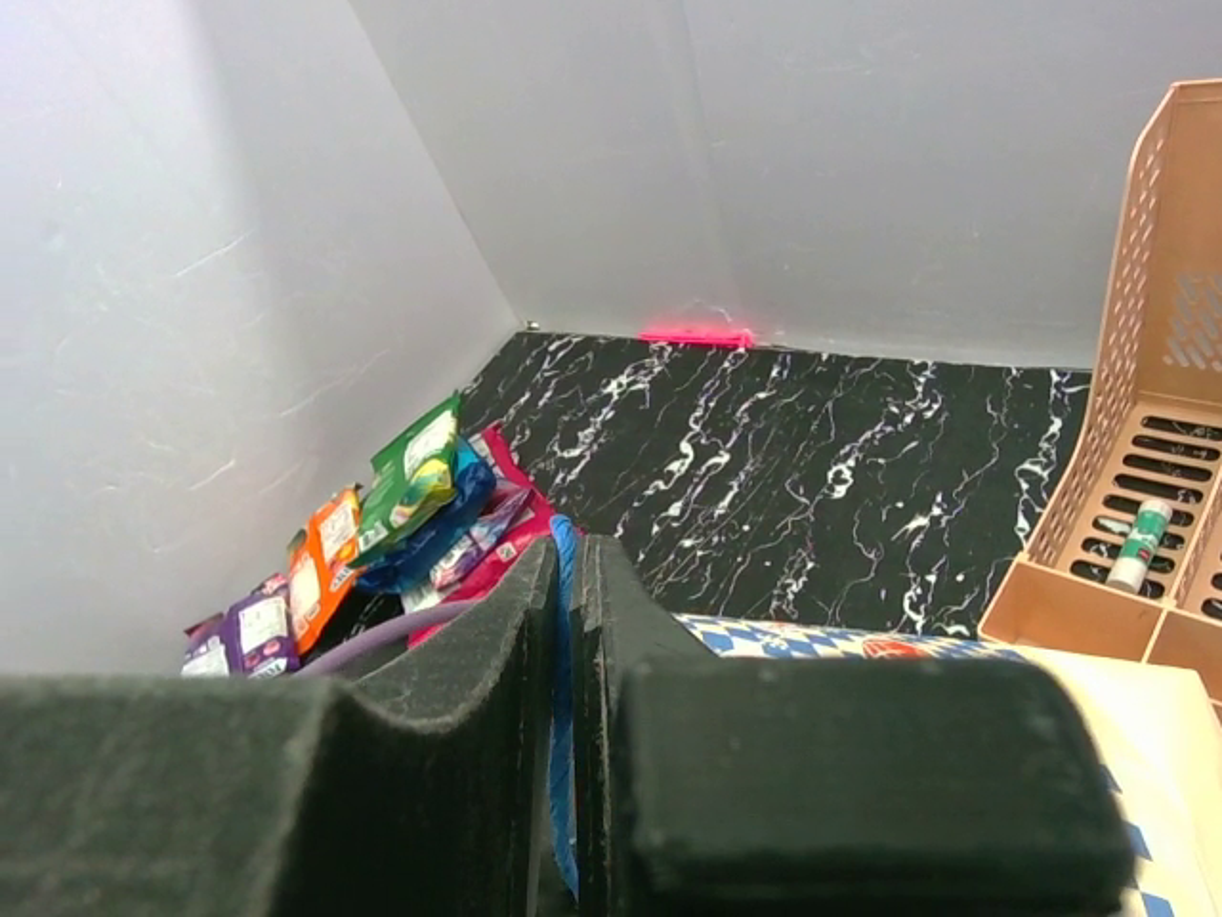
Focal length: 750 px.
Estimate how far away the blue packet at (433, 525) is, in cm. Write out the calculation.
Real size ≈ 16.1 cm
Endpoints: (385, 590), (482, 460)
Size in pixels = sqrt((482 - 385)^2 + (590 - 460)^2) = 162 px
Depth = focal length * real size / size in pixels = 750 * 16.1 / 162 = 74.5 cm
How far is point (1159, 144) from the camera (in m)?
0.463
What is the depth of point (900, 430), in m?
0.710
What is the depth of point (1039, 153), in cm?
60.4
